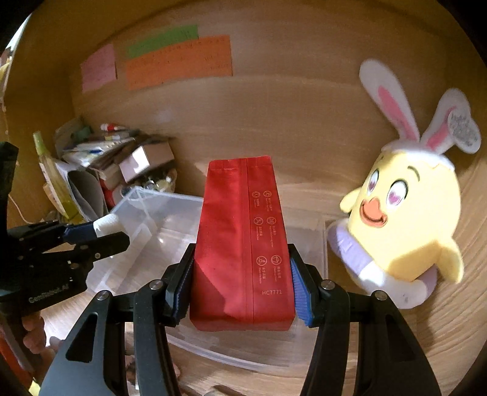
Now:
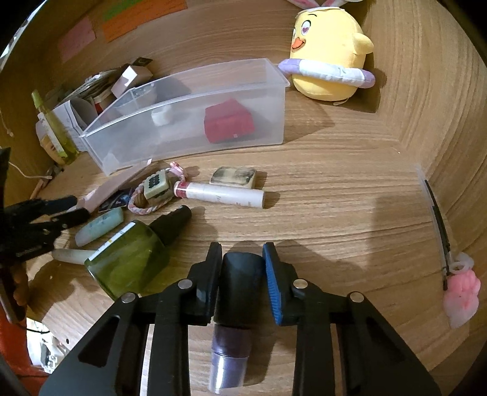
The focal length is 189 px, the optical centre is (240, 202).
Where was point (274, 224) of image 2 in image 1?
out of view
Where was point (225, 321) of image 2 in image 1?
on the gripper
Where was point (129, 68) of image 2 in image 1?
[142, 149]
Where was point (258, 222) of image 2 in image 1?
out of view
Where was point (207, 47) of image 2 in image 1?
[250, 147]
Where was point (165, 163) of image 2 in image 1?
hidden
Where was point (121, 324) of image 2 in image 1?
on the gripper
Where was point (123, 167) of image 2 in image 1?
hidden
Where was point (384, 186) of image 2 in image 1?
out of view
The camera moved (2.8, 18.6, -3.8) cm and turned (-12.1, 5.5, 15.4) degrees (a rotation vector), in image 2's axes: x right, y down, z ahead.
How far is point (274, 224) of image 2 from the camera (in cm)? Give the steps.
Same point in image 1: out of view, so can't triangulate
Estimated depth ≈ 14.5 cm
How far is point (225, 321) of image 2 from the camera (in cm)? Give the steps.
Same point in image 1: it moves with the camera, so can't triangulate
Estimated depth ≈ 8.4 cm
